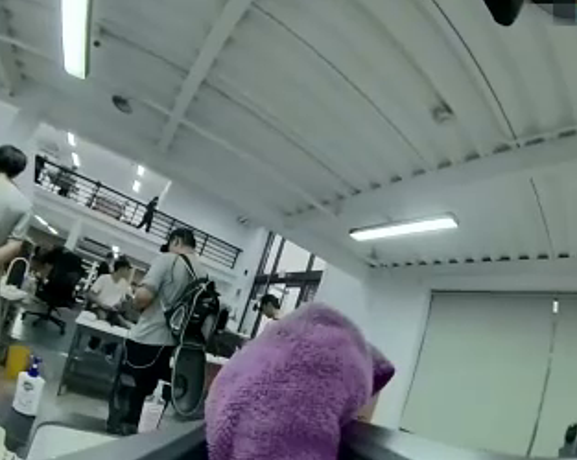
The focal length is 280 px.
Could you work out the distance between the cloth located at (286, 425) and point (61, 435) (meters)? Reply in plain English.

The cloth located at (286, 425) and point (61, 435) sit about 0.87 metres from each other.

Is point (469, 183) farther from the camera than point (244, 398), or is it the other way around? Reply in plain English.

As for point (469, 183) and point (244, 398), the farther away is point (469, 183).

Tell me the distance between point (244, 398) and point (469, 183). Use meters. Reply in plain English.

The 3D distance between point (244, 398) and point (469, 183) comes to 2.46 metres.

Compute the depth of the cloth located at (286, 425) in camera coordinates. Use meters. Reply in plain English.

The cloth located at (286, 425) sits 0.05 metres from the camera.

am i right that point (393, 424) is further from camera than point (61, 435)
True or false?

true

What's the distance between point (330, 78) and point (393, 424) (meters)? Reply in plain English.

Point (393, 424) lies at a distance from point (330, 78) of about 4.15 metres.

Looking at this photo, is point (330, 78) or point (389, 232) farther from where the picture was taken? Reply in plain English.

Depth comparison of point (330, 78) and point (389, 232): the farther is point (389, 232).

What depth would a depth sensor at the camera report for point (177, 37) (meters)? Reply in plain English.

The distance between the lens and point (177, 37) is 1.76 metres.

